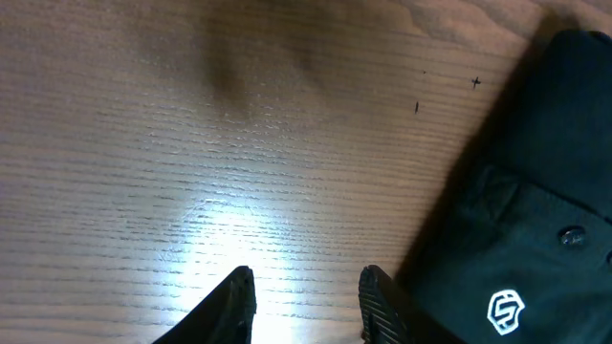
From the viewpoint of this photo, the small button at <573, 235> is 5.9 inches away.
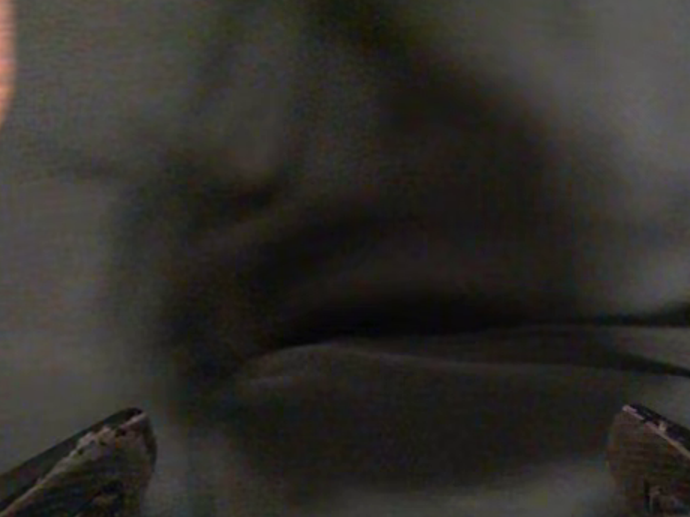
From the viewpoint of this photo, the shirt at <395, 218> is 5.9 inches away.
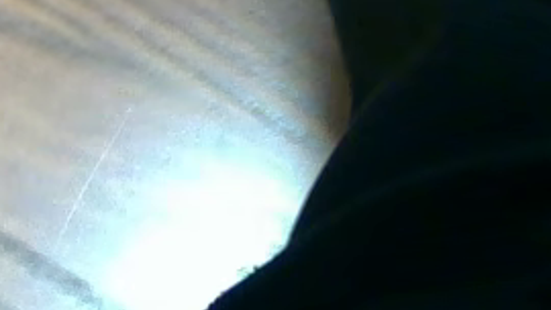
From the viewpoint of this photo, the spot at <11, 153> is 7.6 inches away.
